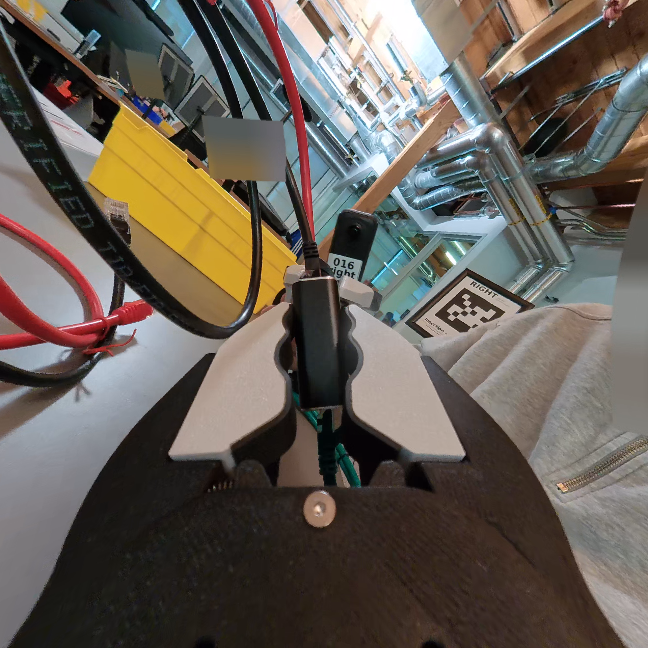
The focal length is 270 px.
true distance the spot at column 582, row 269 to the spot at column 608, row 483:
343 cm
spatial distance the spot at column 398, row 29 to the spot at column 119, row 14:
497 cm
nearer item, the spot at column 608, row 483 vs the spot at column 415, row 297:
the spot at column 608, row 483
the spot at column 330, row 306–the spot at column 419, row 356 distance:
5 cm
camera range to the spot at column 330, row 306:
12 cm
camera-to-spot at column 398, row 29 distance:
213 cm
the spot at column 119, row 14 depth value:
421 cm
